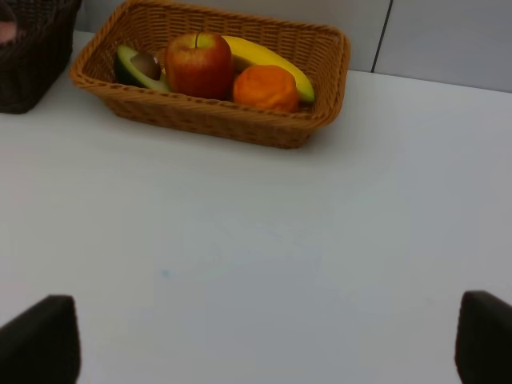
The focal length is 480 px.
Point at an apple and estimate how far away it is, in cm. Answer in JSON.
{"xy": [200, 70], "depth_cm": 52.7}
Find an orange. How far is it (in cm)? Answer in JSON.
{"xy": [267, 87], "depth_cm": 52.5}
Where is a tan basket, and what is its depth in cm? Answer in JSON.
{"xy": [142, 24], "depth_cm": 62.9}
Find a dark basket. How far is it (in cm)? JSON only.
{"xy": [33, 60], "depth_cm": 53.5}
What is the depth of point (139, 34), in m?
0.630
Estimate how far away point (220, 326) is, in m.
0.406
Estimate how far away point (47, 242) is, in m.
0.455
